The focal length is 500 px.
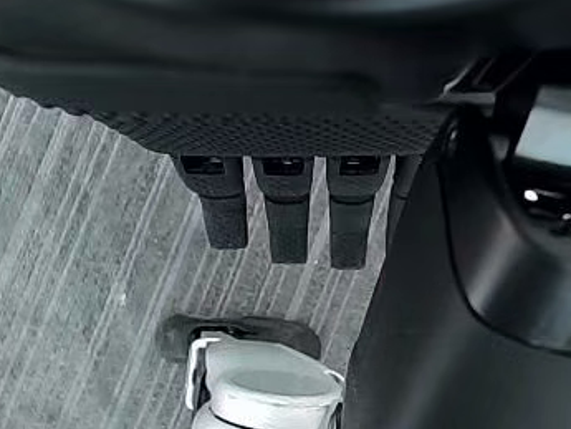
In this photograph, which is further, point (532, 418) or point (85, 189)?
point (85, 189)

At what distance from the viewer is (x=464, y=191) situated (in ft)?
0.198

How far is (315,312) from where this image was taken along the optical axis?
2.054ft

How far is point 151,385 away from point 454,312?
1.984 feet

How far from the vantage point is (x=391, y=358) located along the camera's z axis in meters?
0.074

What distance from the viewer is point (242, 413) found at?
305 mm

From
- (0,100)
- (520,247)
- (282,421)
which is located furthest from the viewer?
(0,100)

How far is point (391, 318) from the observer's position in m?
0.074

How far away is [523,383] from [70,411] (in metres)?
0.643

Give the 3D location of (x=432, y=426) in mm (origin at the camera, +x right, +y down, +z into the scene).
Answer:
(21, 31, 69)

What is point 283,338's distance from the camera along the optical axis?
0.592m

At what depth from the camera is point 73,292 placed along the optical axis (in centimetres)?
59.8

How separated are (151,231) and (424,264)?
0.566 meters

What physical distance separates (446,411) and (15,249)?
2.035 feet

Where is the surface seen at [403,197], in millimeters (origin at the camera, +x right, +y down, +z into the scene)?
(32, -4, 133)

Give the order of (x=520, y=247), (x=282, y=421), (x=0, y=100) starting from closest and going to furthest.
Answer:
(x=520, y=247) → (x=282, y=421) → (x=0, y=100)

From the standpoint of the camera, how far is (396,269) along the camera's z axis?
0.073m

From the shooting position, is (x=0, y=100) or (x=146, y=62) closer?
(x=146, y=62)

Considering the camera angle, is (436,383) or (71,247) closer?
(436,383)

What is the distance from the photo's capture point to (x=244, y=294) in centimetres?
61.5

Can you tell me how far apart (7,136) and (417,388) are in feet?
2.066

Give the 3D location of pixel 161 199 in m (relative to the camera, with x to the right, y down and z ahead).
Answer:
(-0.143, -0.017, 0.606)

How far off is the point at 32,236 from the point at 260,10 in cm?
61.3
